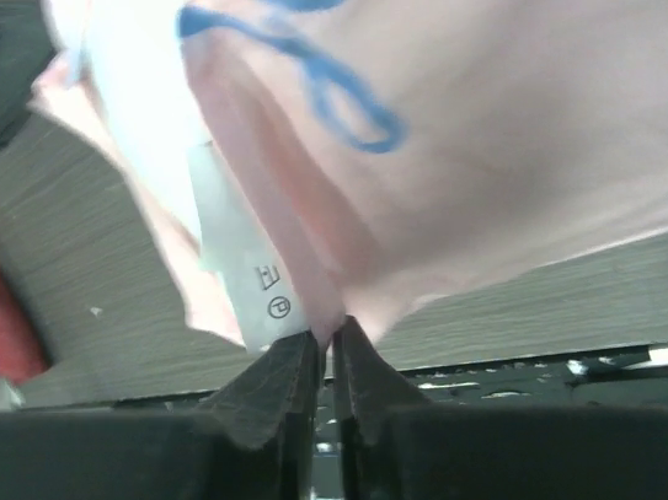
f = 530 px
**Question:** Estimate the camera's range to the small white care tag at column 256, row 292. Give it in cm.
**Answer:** 12

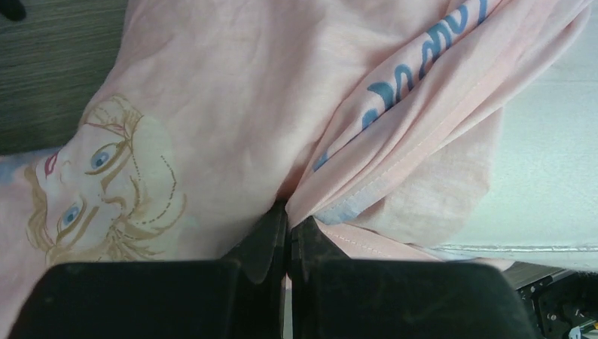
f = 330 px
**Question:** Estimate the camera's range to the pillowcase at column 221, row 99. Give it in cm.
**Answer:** 15

